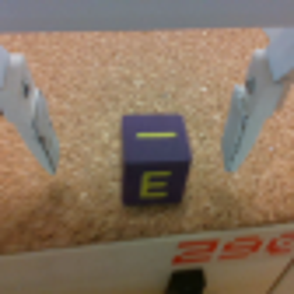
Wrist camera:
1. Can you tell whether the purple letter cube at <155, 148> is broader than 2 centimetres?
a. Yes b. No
a.
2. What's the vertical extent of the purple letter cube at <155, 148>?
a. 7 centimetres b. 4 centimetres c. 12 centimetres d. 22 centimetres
b.
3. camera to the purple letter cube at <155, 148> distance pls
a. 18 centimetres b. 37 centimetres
a.
